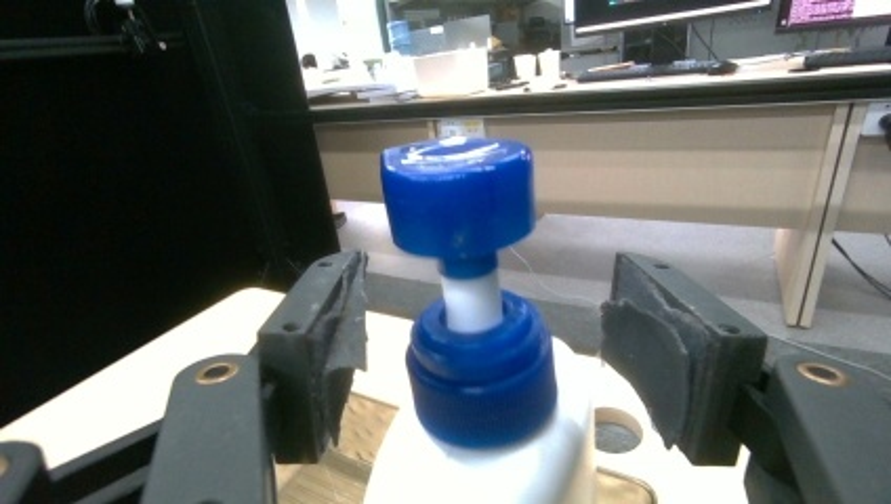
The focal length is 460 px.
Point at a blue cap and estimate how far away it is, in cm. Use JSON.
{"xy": [484, 383], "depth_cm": 9.9}
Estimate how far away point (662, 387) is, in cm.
8.8
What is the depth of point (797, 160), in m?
1.186
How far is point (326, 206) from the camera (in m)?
1.415
